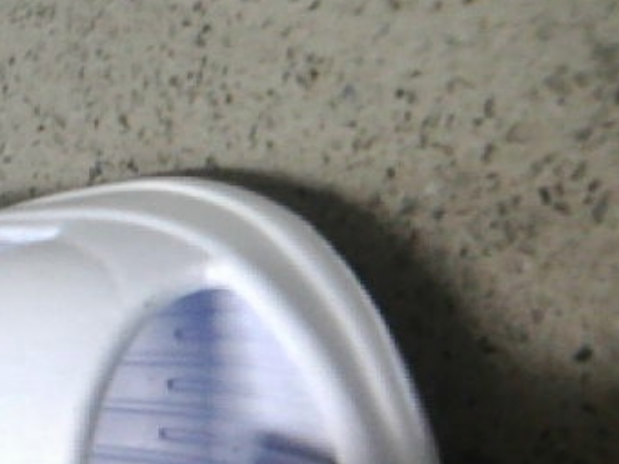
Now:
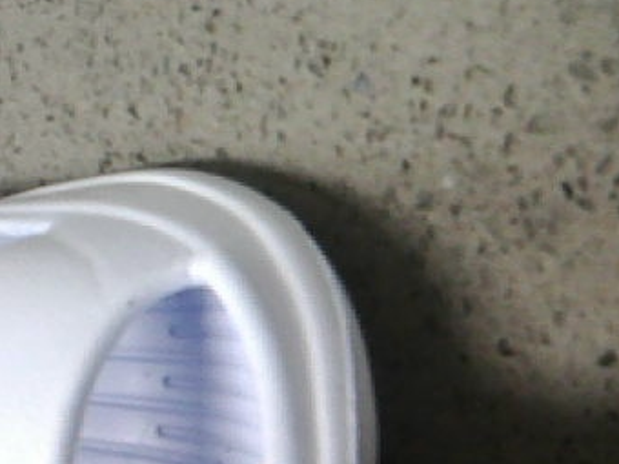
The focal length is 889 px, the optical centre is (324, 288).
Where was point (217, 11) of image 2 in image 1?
[207, 27]
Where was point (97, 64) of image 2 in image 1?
[88, 77]
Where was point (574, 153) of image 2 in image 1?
[550, 161]
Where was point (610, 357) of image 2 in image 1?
[586, 352]
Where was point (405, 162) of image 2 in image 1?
[389, 170]
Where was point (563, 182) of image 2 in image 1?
[541, 188]
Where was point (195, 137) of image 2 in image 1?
[185, 146]
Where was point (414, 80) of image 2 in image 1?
[398, 93]
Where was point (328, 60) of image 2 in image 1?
[315, 74]
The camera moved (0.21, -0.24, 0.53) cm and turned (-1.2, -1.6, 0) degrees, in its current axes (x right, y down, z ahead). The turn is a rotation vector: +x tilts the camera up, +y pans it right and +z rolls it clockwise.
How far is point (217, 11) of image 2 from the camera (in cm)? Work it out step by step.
Match in image 1: (207, 27)
Lens distortion: small
Corrected for the turn = (207, 27) rotated by (1.2, 1.6, 0) degrees = (232, 8)
Parallax in x = 232 - 217 = 15 px
Pixels from centre = 232 - 324 = -92 px
Depth = (focal length × move right - pixels from centre × move ahead) / parallax = (889 × 0.21 - (-92) × 0.53) / 15 = (186.69 - (-48.76)) / 15 = 235.45 / 15 = 15.7 cm
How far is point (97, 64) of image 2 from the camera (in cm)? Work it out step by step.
Match in image 1: (88, 77)
Lens distortion: small
Corrected for the turn = (88, 77) rotated by (1.2, 1.6, 0) degrees = (113, 59)
Parallax in x = 113 - 97 = 16 px
Pixels from centre = 113 - 324 = -211 px
Depth = (focal length × move right - pixels from centre × move ahead) / parallax = (889 × 0.21 - (-211) × 0.53) / 16 = (186.69 - (-111.83)) / 16 = 298.52 / 16 = 18.7 cm
